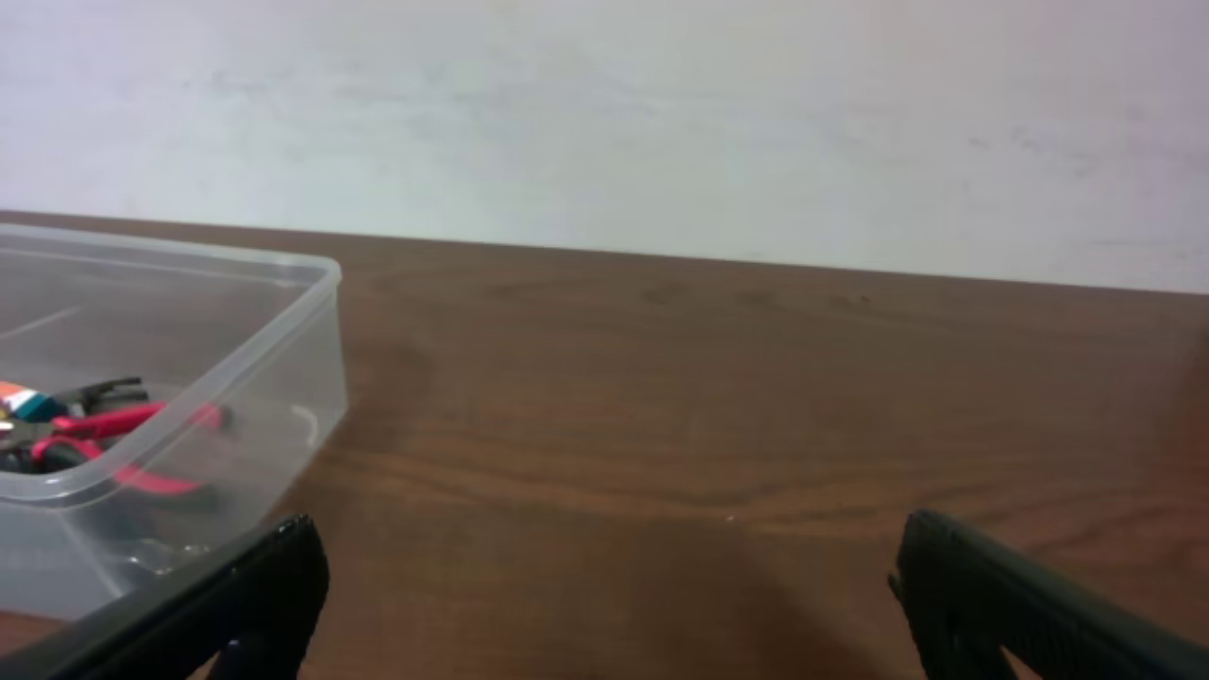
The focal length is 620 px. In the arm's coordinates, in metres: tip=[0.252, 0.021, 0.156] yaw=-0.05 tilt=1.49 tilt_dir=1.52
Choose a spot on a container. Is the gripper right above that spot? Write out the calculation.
Container: at (208, 320)
Spot straight below the gripper: below the picture
Error right in the picture ≈ -0.239 m
Error up in the picture ≈ 0.262 m
Picture right, in the arm's axes = (cos(yaw), sin(yaw)) = (cos(-0.05), sin(-0.05)) = (0.999, -0.050)
Picture up, in the arm's axes = (-sin(yaw), cos(yaw)) = (0.050, 0.999)
Move = error right × picture right + error up × picture up = -0.239 × (0.999, -0.050) + 0.262 × (0.050, 0.999) = (-0.226, 0.274) m
Goal = tip + move = (0.252, 0.021) + (-0.226, 0.274) = (0.026, 0.295) m
Length of the move = √((-0.226)² + 0.274²) = 0.355 m
Lined up (within 0.02 m)? 0.355 ≥ 0.02, so no
